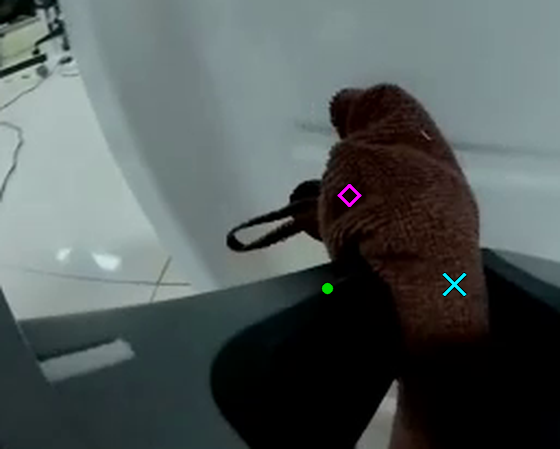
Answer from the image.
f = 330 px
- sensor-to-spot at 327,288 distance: 3 inches
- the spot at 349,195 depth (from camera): 3 inches
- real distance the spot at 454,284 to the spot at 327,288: 1 inch
